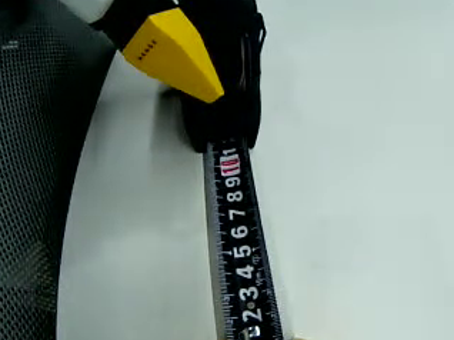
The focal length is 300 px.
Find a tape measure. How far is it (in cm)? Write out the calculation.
Location: (246, 296)
Edge pixels: (213, 258), (265, 248)
Apparent size = sqrt((265 - 213)^2 + (258 - 248)^2) = 53 px
Actual size ≈ 2.4 cm
Depth = focal length * actual size / apparent size = 300 * 2.4 / 53 = 13.6 cm
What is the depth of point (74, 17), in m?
0.208
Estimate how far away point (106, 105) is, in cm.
20.6
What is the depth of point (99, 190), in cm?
16.7
